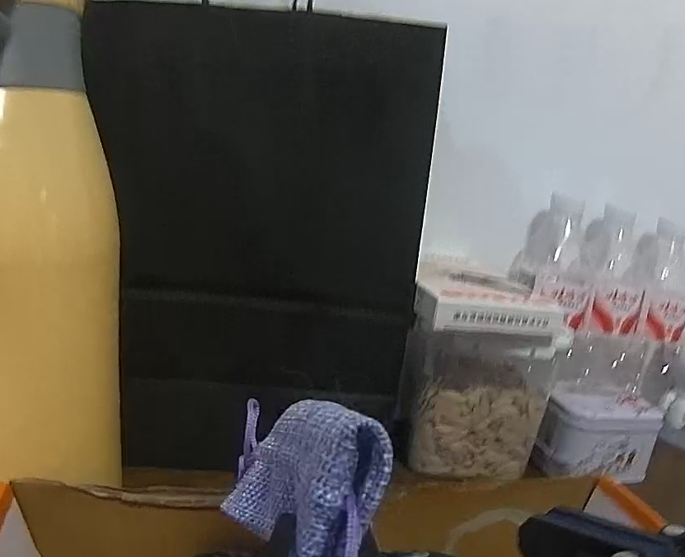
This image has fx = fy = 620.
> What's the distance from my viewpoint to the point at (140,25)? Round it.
38cm.
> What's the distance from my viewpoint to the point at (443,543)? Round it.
31cm.
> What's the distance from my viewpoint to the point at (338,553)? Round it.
11cm.
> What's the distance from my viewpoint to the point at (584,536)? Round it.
16cm.
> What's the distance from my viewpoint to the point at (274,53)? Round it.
39cm.
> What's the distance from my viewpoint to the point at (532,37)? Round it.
52cm.
